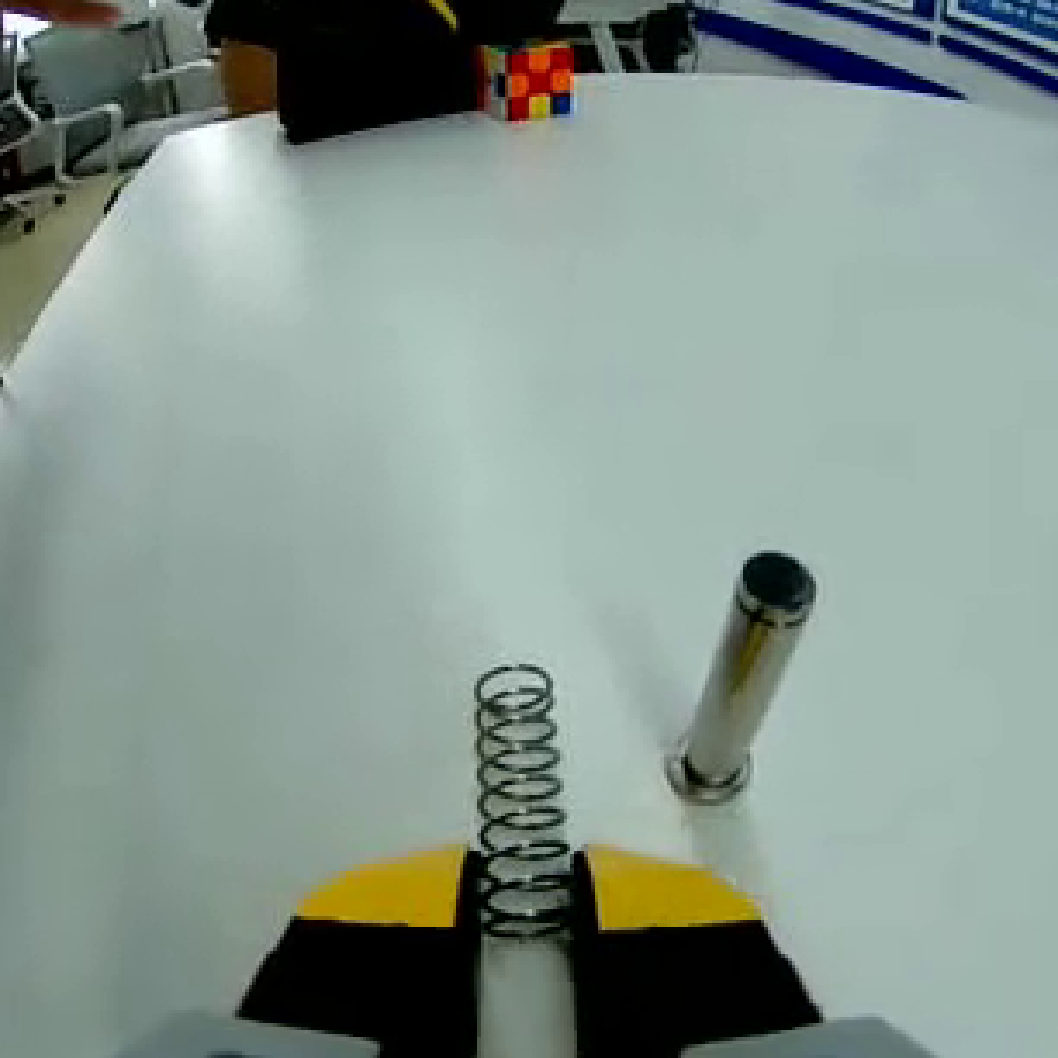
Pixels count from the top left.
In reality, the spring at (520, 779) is 1.6 centimetres wide.
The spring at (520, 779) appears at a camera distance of 13.6 centimetres.
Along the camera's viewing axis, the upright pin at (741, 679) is 10.5 centimetres out.
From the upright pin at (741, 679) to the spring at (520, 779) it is 5.3 centimetres.
